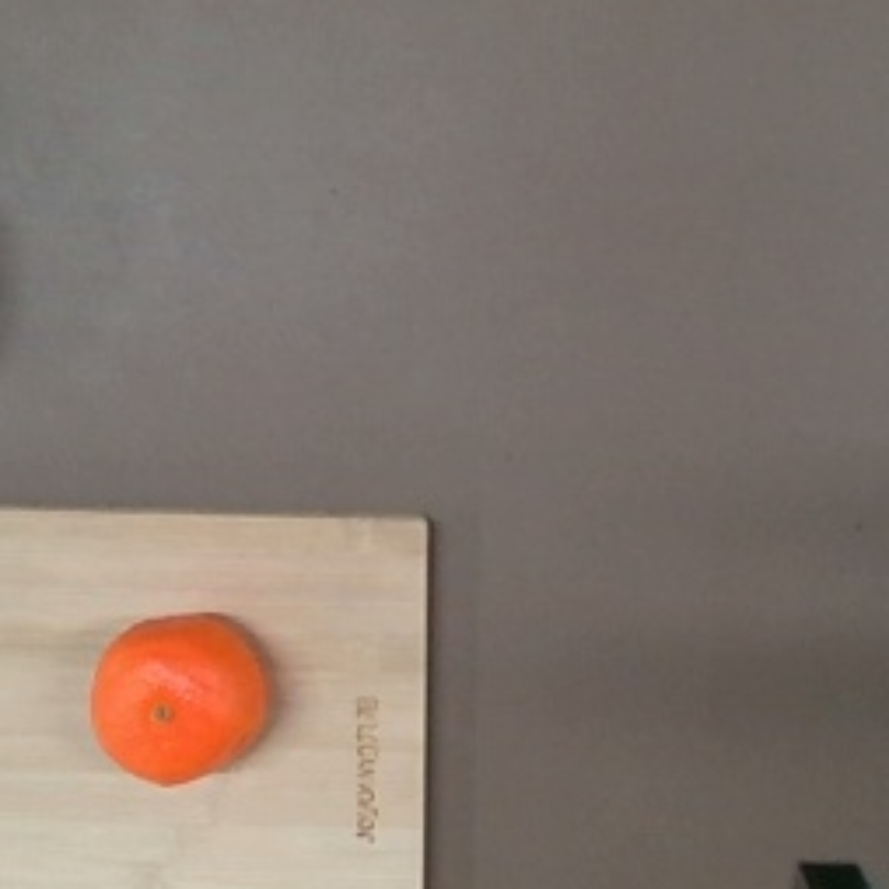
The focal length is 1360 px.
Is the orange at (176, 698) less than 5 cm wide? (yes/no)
No

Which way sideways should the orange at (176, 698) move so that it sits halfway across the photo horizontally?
Right

